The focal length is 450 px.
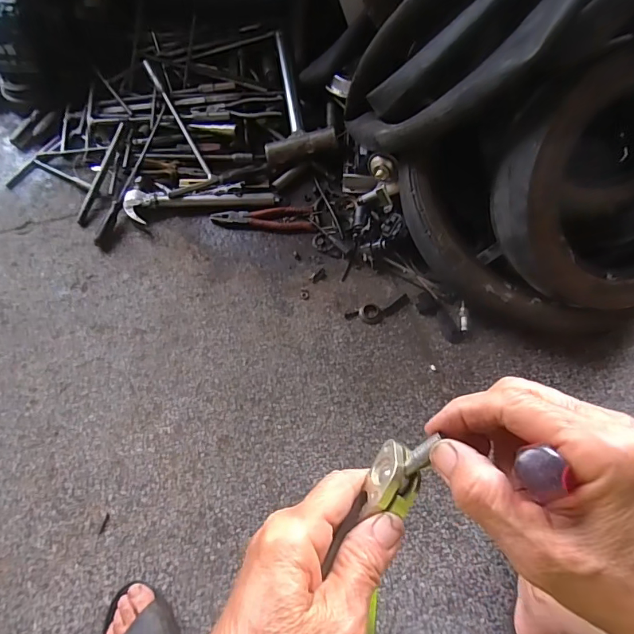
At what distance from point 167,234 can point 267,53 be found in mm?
512

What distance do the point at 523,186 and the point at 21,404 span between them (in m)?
0.820

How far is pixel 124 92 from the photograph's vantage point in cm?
98.7

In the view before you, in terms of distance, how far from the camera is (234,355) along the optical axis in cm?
75.4

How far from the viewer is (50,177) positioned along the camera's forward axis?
925 millimetres

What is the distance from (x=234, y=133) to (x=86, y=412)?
61.1 centimetres

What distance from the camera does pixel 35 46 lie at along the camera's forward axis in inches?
37.71

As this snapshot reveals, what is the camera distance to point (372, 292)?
0.815 m

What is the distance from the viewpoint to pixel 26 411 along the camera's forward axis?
70.5cm

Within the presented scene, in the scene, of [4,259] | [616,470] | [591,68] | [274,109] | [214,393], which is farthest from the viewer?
[274,109]

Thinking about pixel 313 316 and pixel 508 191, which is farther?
pixel 313 316

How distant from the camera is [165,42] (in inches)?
40.46

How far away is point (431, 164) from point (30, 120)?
866 mm

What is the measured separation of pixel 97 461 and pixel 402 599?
47.9cm

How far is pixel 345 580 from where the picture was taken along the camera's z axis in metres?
0.186

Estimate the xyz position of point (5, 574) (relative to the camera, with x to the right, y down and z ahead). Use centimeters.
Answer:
(-42.2, 34.9, 60.5)

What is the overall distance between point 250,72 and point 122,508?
916 millimetres

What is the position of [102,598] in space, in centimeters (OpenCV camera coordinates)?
(-28.7, 37.6, 59.7)

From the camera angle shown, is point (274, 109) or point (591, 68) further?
point (274, 109)

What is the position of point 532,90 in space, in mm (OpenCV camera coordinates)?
(303, -318, 629)

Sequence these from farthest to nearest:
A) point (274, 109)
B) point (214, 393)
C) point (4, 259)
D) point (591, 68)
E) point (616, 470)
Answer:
1. point (274, 109)
2. point (4, 259)
3. point (214, 393)
4. point (591, 68)
5. point (616, 470)

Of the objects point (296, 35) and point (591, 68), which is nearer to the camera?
point (591, 68)

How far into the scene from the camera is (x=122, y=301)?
79.7cm
